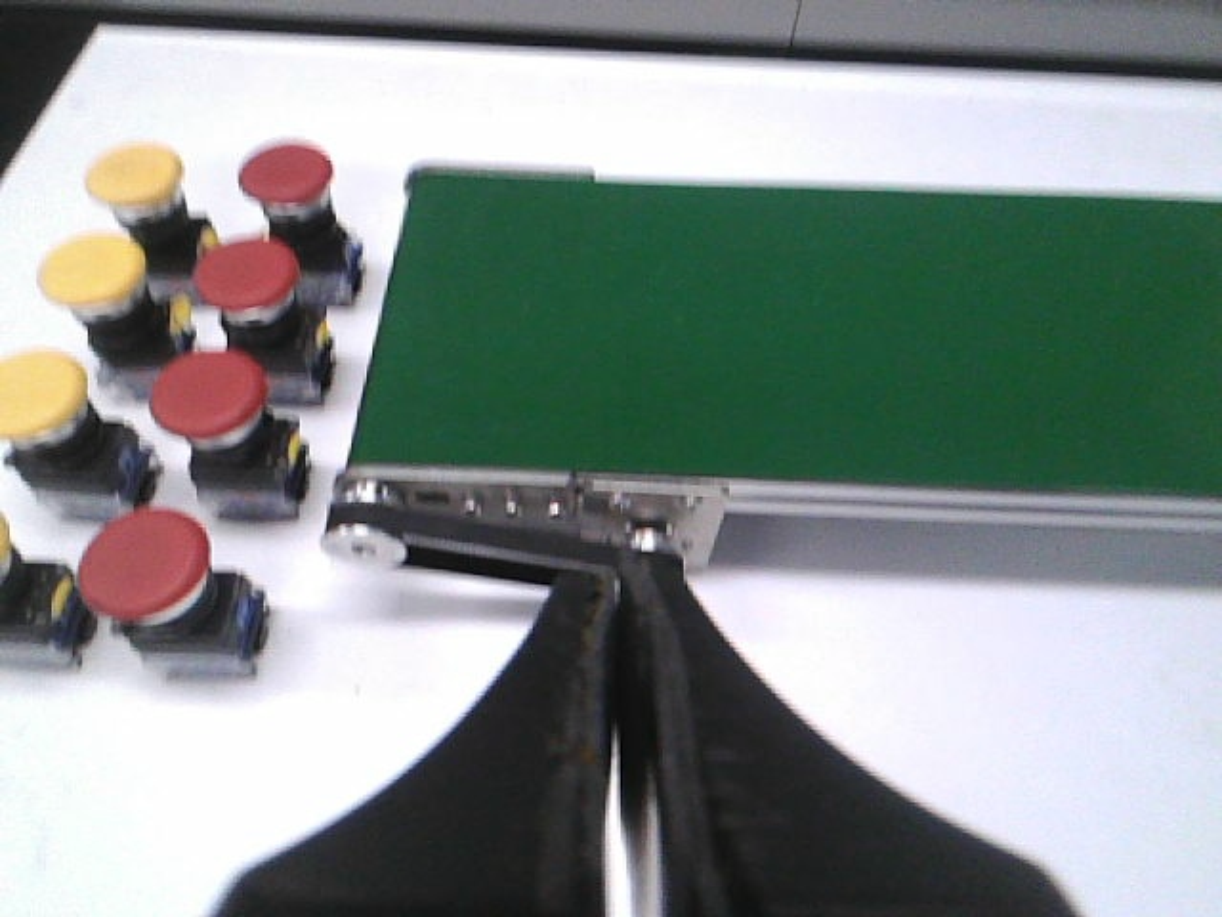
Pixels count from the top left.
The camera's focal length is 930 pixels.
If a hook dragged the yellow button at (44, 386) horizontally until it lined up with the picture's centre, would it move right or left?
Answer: right
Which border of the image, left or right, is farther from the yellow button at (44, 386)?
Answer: right
